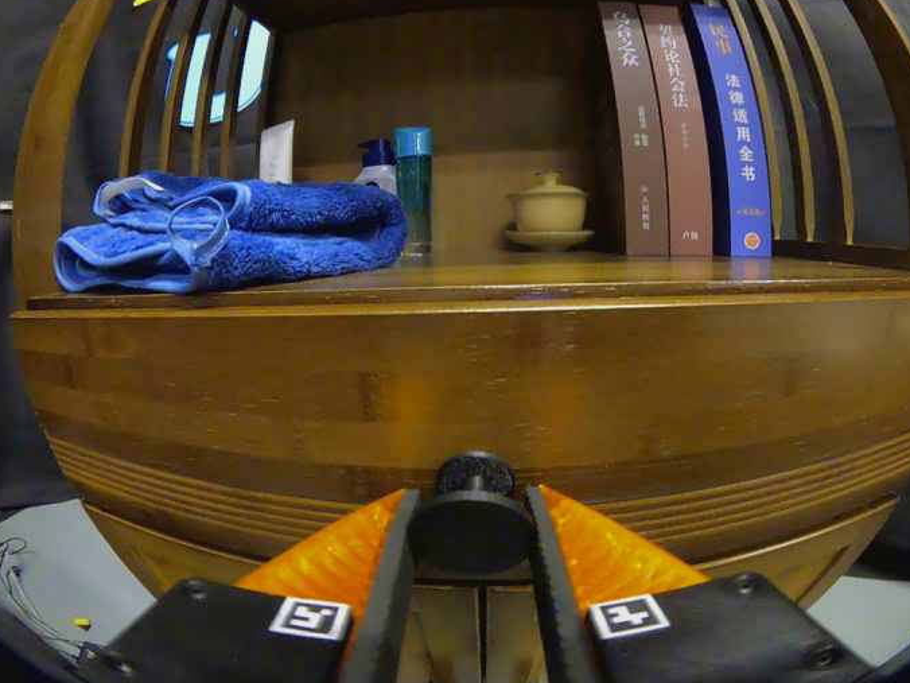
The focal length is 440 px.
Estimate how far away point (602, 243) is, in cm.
41.3
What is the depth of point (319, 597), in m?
0.072
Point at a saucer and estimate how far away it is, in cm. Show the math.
Pixel: (540, 239)
Edges: (508, 239), (587, 239)
Size in pixels = 587 − 508 = 79 px
Physical size ≈ 7.3 cm
Depth = focal length × physical size / size in pixels = 440 × 7.3 / 79 = 40.7 cm
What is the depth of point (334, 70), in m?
0.447
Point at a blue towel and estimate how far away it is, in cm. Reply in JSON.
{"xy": [283, 245], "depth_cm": 18.3}
